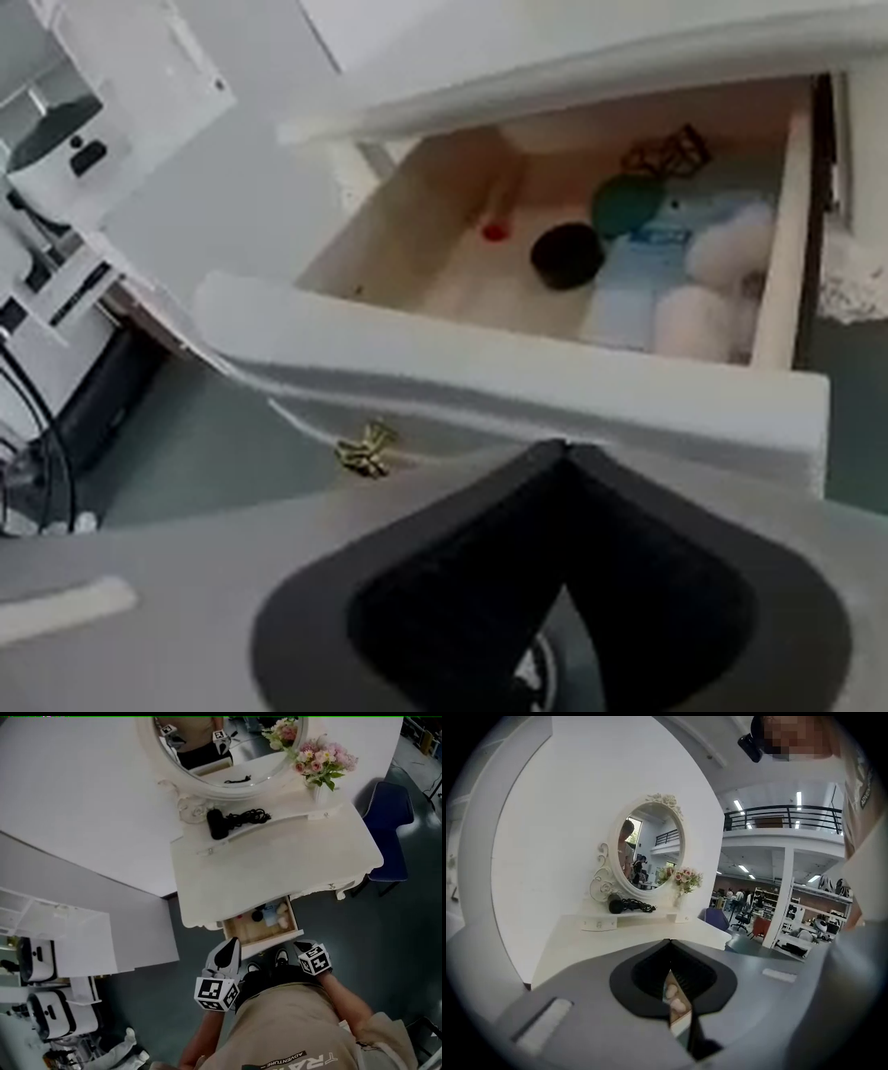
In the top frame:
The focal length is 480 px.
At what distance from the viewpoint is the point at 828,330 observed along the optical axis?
0.903 feet

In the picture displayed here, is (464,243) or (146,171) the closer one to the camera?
(464,243)

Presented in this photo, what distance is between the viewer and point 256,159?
92.8cm

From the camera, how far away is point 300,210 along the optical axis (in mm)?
1028

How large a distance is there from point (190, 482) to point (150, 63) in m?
1.239

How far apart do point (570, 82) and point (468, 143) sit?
0.200 m

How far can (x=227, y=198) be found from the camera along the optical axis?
2.991ft

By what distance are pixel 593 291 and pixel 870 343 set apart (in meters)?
0.198

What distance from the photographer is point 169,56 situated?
1.266 m

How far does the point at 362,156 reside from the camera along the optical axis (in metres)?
0.449

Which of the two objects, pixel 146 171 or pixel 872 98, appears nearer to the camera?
pixel 872 98

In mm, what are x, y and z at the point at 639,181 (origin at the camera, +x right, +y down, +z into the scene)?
(141, -124, 320)

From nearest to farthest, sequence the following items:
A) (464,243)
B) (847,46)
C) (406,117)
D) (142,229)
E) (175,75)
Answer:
1. (847,46)
2. (406,117)
3. (464,243)
4. (142,229)
5. (175,75)

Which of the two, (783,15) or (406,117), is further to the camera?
(406,117)

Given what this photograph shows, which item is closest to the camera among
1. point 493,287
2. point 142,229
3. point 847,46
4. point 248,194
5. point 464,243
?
point 847,46

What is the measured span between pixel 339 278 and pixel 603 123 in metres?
0.245

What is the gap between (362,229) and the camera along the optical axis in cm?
36.8

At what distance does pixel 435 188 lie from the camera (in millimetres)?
403

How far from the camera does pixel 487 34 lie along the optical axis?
324 millimetres

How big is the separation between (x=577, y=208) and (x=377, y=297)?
17.1 cm

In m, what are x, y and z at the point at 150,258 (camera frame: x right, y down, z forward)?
(-0.533, -0.145, 0.844)

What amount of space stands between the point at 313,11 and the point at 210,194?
44.0 centimetres

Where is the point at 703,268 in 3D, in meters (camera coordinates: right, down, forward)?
(0.139, -0.042, 0.237)
